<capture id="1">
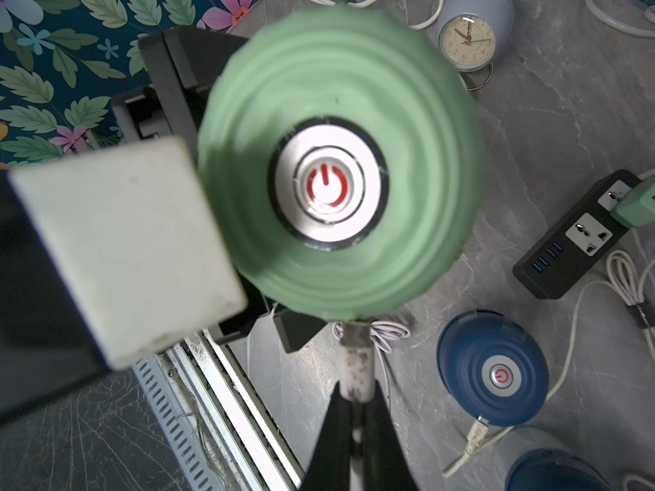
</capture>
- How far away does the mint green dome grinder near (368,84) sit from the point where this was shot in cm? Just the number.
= 6.1
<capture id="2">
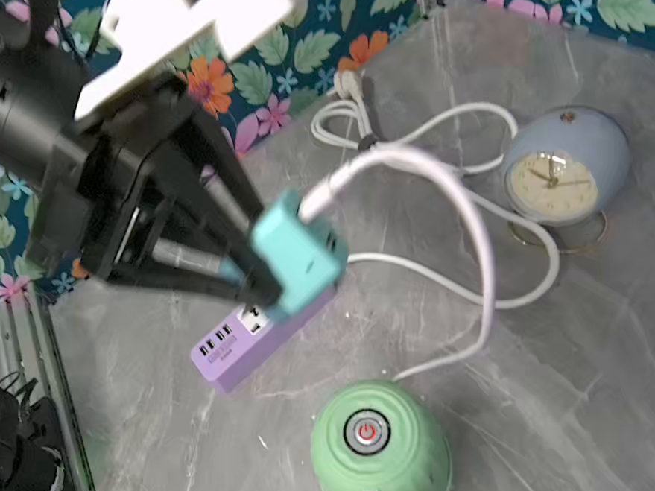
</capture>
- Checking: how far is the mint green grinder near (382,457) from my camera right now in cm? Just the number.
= 30.7
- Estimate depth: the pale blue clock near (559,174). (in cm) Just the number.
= 46.1
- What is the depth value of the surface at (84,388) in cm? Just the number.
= 54.1
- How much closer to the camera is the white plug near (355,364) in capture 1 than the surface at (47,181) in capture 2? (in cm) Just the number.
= 9.3
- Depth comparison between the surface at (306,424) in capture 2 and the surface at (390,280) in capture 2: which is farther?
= surface at (390,280) in capture 2
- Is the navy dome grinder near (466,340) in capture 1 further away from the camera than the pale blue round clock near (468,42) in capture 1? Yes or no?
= no
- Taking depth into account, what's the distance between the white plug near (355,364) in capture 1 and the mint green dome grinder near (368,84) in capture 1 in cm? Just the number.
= 6.9
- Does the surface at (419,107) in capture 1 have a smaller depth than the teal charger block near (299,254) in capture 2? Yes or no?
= yes
